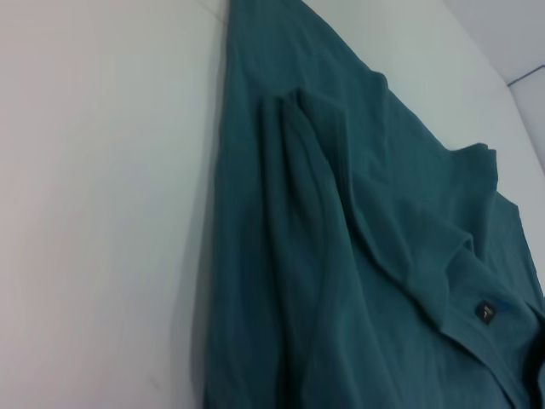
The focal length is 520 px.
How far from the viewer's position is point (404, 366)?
0.922 feet

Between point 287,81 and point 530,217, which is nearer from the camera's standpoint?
point 287,81

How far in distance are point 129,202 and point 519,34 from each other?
1021mm

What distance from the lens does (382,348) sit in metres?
0.273

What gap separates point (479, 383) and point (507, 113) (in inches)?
29.21

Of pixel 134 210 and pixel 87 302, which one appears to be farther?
pixel 134 210

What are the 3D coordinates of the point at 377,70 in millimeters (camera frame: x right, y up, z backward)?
(106, 133, -502)

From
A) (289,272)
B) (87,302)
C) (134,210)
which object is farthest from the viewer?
(289,272)

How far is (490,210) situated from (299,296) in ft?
1.056

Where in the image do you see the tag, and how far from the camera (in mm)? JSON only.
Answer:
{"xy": [485, 312], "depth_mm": 366}

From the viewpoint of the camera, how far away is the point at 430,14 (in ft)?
2.661

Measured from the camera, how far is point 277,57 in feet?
1.115

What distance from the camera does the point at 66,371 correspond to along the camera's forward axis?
0.154 meters

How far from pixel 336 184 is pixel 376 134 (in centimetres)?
14.1

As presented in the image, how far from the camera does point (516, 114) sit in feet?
3.345

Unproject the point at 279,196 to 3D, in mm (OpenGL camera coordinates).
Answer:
(7, 6, -263)

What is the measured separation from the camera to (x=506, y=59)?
104.8 centimetres

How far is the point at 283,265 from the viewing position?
0.236 meters
